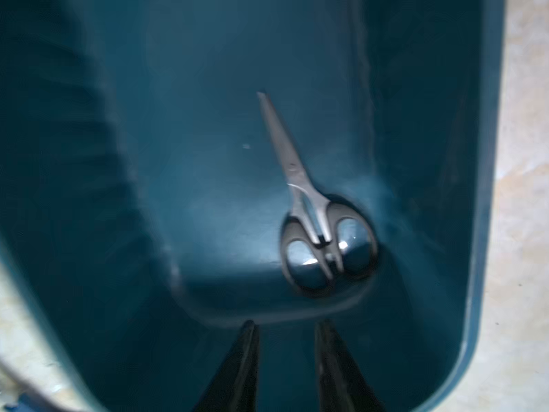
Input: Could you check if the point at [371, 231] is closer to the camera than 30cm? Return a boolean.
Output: True
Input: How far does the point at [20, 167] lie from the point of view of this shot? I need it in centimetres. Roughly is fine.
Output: Roughly 9cm
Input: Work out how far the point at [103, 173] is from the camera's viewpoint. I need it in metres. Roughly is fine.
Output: Roughly 0.12m
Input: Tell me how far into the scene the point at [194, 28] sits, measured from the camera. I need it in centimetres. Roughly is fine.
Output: Roughly 11cm
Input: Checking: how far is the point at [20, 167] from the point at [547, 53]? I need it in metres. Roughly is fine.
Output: Roughly 0.24m
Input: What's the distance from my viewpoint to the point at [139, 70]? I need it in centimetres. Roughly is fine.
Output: Roughly 12cm
